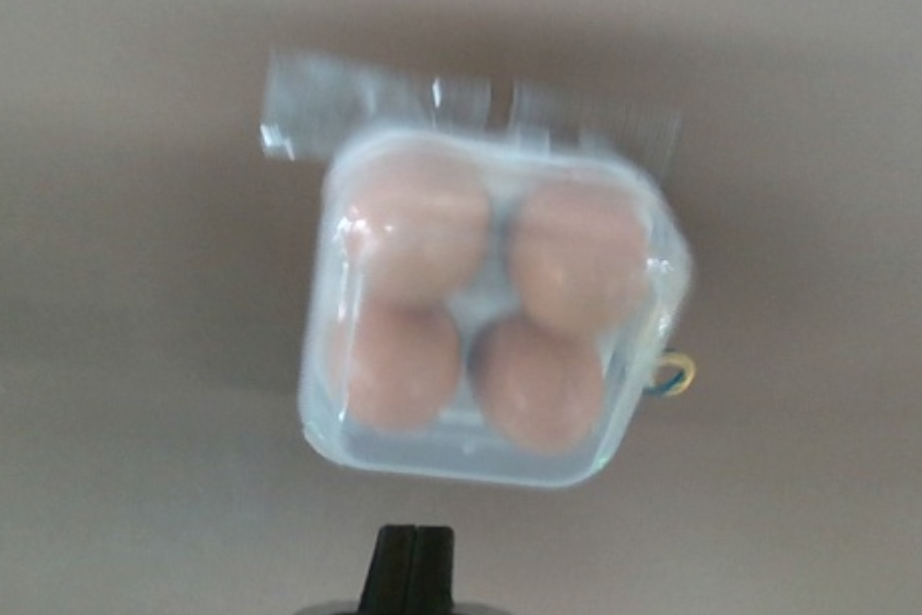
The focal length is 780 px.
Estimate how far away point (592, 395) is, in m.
0.242
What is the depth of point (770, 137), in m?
0.254
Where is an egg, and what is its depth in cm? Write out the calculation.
Pixel: (534, 379)
Endpoints: (472, 365), (600, 411)
Apparent size = sqrt((600 - 472)^2 + (411 - 365)^2) = 136 px
Actual size ≈ 4.3 cm
Depth = focal length * actual size / apparent size = 780 * 4.3 / 136 = 24.7 cm
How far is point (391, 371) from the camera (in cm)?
22.8
